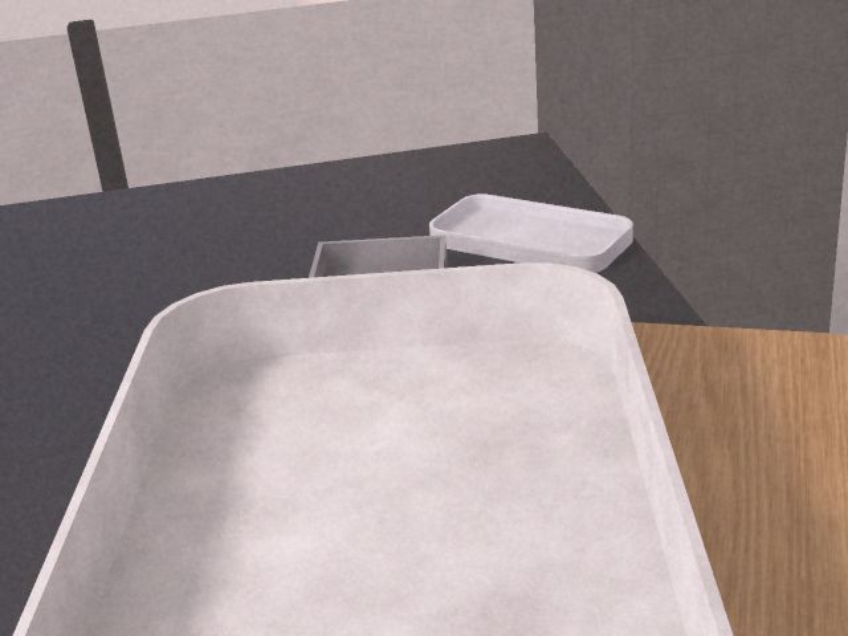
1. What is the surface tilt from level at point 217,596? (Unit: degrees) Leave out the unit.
0
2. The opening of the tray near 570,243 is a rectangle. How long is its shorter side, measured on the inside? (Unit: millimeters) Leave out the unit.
70
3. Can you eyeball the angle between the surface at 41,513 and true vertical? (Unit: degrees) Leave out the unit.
90
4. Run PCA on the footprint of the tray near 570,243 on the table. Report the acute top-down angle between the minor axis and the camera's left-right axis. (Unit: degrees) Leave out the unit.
55
